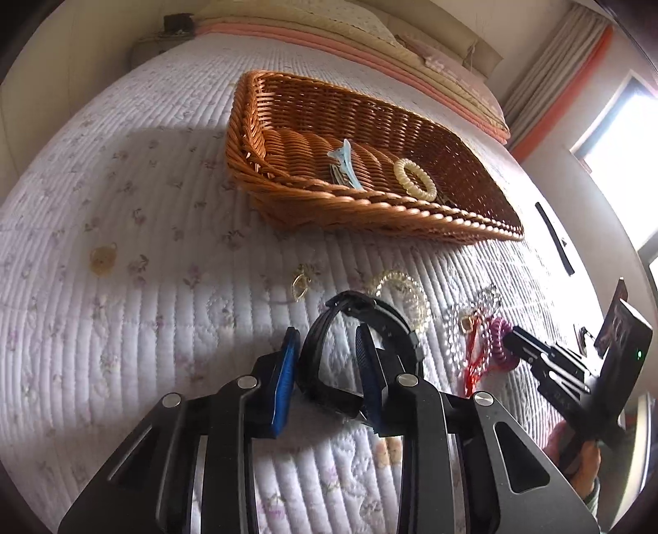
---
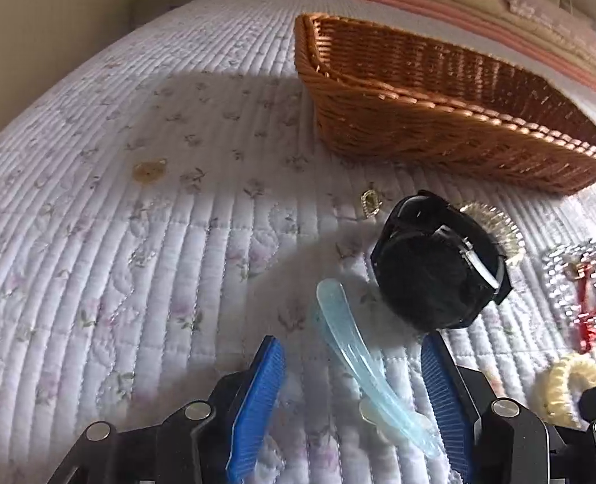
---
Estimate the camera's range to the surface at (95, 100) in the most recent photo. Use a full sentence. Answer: Seen from the camera, the surface at (95, 100) in the most recent photo lies at a depth of 25.7 centimeters.
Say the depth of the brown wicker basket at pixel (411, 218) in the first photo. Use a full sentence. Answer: The brown wicker basket at pixel (411, 218) in the first photo appears at a camera distance of 13.6 centimeters.
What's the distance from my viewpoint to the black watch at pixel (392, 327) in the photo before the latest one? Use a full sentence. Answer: Relative to the camera, the black watch at pixel (392, 327) in the photo before the latest one sits at a depth of 14.0 centimeters.
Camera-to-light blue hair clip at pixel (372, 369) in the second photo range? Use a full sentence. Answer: The range from the camera to the light blue hair clip at pixel (372, 369) in the second photo is 13.0 centimeters.
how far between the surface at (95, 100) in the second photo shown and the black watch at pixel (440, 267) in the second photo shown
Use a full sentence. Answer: A string stretched from the surface at (95, 100) in the second photo shown to the black watch at pixel (440, 267) in the second photo shown would measure 30.3 centimeters.
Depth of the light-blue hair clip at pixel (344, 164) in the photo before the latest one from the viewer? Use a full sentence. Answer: The light-blue hair clip at pixel (344, 164) in the photo before the latest one is at a depth of 20.0 centimeters.
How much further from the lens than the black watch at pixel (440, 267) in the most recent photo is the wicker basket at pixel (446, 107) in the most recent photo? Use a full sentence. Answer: The range offset of the wicker basket at pixel (446, 107) in the most recent photo beyond the black watch at pixel (440, 267) in the most recent photo is 3.4 centimeters.
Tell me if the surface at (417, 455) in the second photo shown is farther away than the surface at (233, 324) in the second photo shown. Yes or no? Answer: no
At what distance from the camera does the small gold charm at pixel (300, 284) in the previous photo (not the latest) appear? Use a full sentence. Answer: The distance between the lens and the small gold charm at pixel (300, 284) in the previous photo (not the latest) is 15.9 centimeters.
